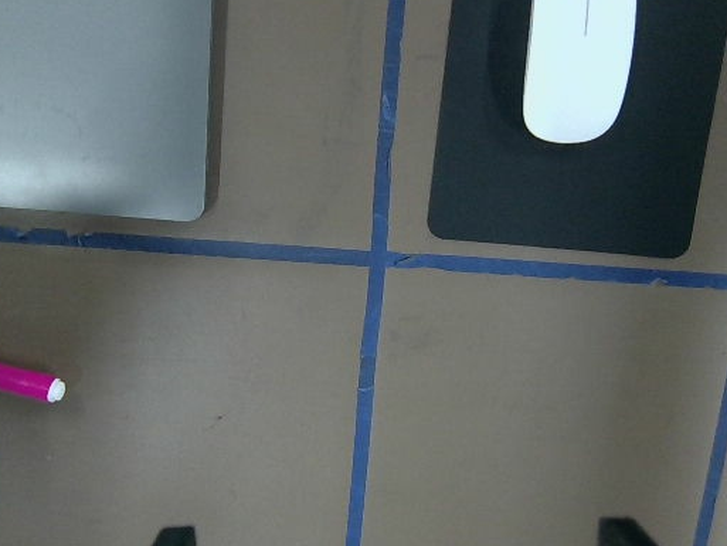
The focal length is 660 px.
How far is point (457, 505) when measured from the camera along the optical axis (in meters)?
0.44

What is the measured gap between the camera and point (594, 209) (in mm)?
410

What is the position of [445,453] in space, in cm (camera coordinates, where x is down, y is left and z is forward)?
(11.9, -5.4, 43.1)

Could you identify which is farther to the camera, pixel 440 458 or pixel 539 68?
pixel 440 458

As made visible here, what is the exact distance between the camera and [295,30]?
38.5cm

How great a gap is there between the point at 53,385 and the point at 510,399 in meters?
0.29

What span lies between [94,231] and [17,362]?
0.10 m

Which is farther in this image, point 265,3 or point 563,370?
point 563,370

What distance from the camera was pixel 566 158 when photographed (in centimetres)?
40.5

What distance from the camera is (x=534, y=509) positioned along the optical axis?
44.1cm

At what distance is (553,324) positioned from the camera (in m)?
0.42

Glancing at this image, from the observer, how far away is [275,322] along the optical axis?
1.352 feet

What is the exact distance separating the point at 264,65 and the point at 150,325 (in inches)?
6.77

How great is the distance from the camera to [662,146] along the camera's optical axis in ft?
1.33

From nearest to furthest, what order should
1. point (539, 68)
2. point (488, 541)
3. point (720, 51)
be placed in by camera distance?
point (539, 68)
point (720, 51)
point (488, 541)

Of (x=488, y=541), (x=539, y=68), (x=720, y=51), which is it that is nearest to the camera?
(x=539, y=68)

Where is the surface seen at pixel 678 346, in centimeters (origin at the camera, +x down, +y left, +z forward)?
(4.8, -20.2, 42.8)

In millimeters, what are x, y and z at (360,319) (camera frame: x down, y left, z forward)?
(30, 2, 414)

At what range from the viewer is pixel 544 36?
1.214 feet

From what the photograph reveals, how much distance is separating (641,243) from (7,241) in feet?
1.28

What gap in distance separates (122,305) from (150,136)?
0.345 ft

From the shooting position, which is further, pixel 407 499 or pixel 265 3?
pixel 407 499

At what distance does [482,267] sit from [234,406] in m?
0.18
